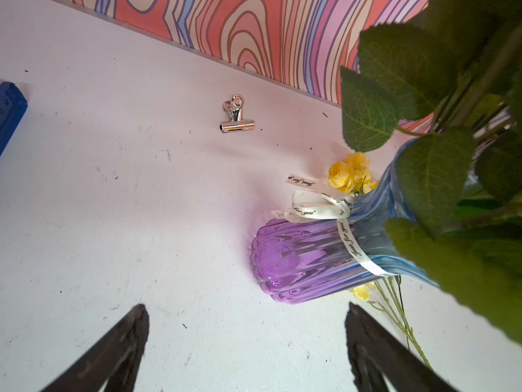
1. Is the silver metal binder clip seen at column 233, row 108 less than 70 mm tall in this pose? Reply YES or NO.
YES
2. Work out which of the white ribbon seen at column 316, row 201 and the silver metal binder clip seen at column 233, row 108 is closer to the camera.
The white ribbon
